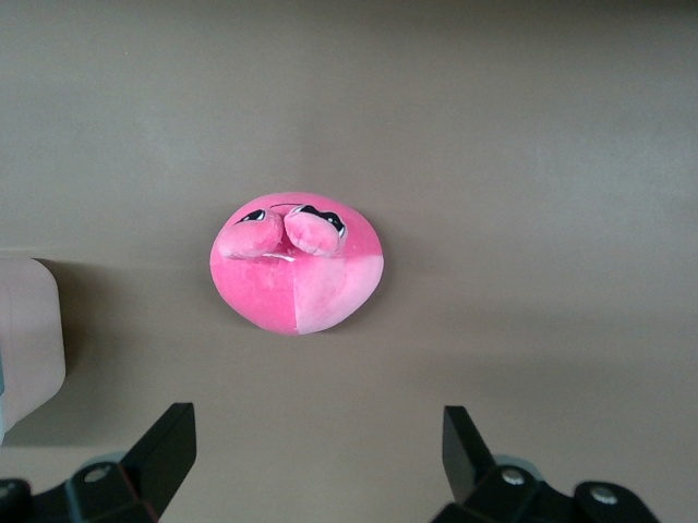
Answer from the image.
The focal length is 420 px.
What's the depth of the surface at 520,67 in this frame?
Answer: About 0.504 meters.
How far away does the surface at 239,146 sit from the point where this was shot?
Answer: It's 0.523 meters away.
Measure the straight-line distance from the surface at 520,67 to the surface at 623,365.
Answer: They're about 0.400 meters apart.
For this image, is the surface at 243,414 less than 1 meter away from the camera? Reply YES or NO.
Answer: YES
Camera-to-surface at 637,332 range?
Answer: 0.537 meters from the camera.
